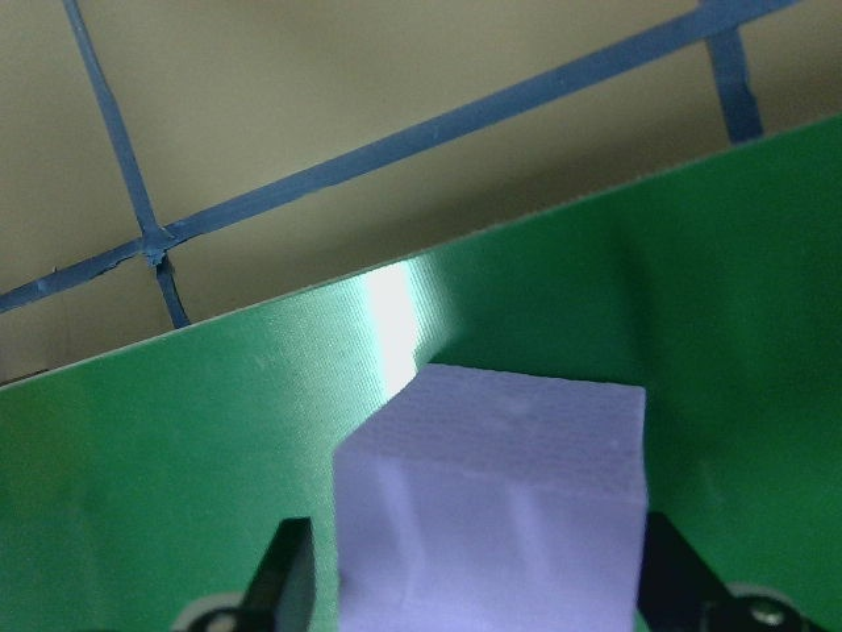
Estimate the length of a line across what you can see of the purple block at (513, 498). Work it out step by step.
Actual span ≈ 6.6 cm
Endpoints: (334, 498), (647, 498)
Span in the image = 647 - 334 = 313 px
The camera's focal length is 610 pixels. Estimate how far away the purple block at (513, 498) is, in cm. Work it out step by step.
Distance = focal length × actual span / span in the image = 610 × 6.6 / 313 = 12.9 cm
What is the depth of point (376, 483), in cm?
13.2
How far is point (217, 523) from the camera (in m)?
0.213
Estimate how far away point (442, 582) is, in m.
0.131
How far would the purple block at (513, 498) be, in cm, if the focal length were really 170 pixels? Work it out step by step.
Distance = focal length × actual span / span in the image = 170 × 6.6 / 313 = 3.6 cm
